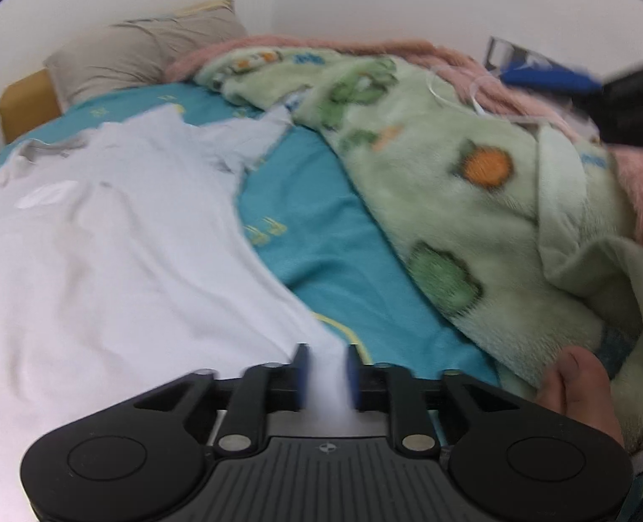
Operator: In three-dimensional space, how far apart are the spot at [299, 44] and the spot at [485, 369]? Tell me briefly.
Robot: Just about 0.753 m.
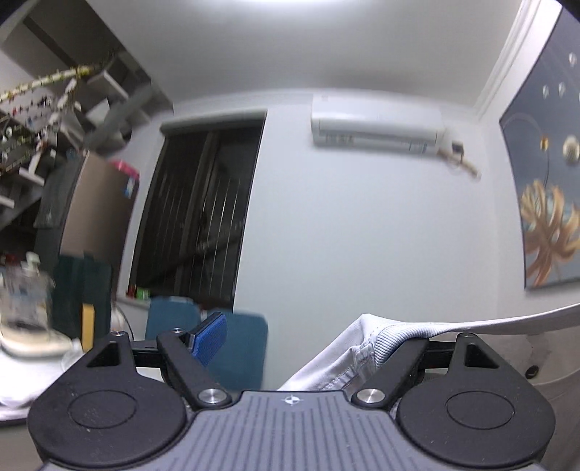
Operator: In three-dimensional space, how far apart are the spot at [233, 364] and the spot at [204, 64]? Tell me briefly.
Robot: Just about 1.819 m.
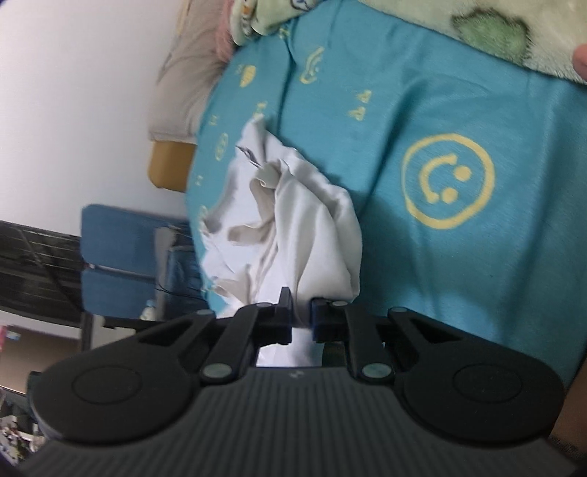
Operator: In three-dimensional space, how far apart are the spot at [369, 342] and the spot at [118, 270]? Tell me briefly.
Robot: Just about 1.615 m.
